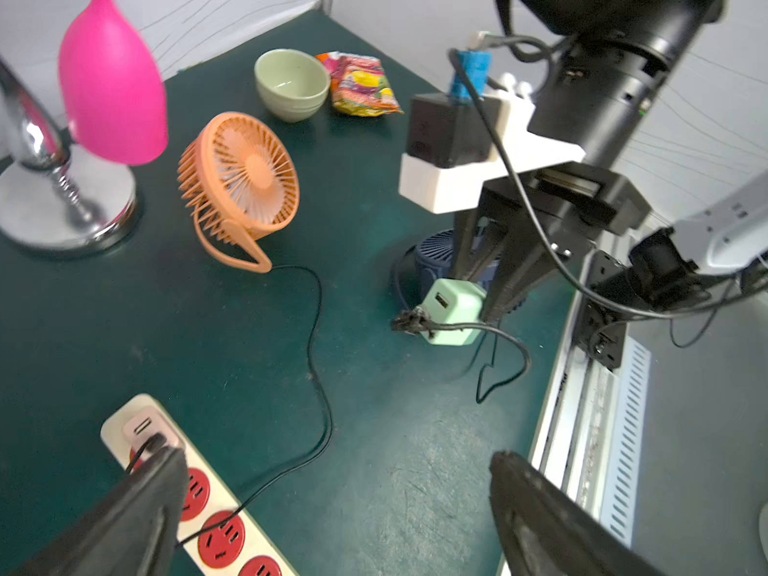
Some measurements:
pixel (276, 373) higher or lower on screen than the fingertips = Higher.
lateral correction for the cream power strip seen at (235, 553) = Left.
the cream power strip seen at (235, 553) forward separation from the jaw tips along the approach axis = 3.1 inches.
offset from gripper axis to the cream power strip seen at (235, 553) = Left: 3.3 inches / down: 8.2 inches.
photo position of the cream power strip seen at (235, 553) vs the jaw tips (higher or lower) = Lower.
